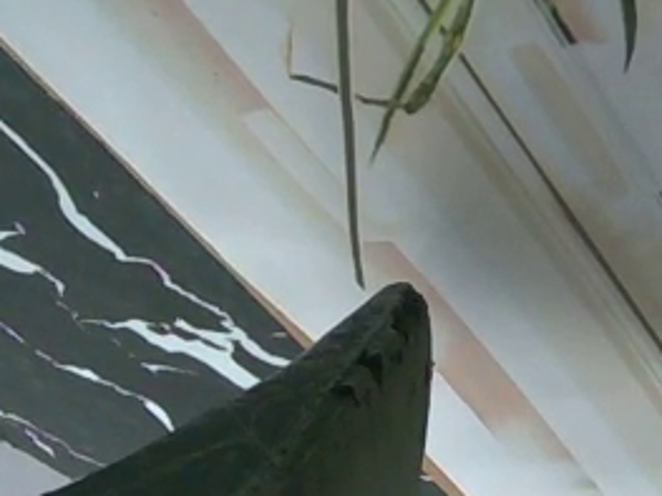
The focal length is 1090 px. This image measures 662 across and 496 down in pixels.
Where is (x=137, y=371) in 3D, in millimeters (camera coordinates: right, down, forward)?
(-35, 23, 227)

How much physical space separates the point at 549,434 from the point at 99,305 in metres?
0.084

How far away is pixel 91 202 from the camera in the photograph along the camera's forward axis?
181 millimetres

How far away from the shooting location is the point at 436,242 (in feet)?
0.512

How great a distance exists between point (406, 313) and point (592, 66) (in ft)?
0.124

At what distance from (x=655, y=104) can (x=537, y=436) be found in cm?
8.9

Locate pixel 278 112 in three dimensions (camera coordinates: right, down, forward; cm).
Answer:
(-0.6, -1.8, 14.5)

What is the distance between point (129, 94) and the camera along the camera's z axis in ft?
0.504

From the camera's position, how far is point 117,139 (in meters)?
0.163

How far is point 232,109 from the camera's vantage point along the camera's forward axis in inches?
5.83

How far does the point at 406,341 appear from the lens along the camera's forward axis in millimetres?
128

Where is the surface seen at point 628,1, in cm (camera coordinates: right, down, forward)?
(3.0, -2.5, 10.8)

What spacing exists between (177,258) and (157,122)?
0.035 meters

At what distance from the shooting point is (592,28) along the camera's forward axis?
0.113 meters

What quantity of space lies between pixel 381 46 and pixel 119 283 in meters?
0.087

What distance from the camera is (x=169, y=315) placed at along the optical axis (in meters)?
0.203

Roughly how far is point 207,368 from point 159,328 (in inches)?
0.54

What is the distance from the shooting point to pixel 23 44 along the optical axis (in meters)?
0.153
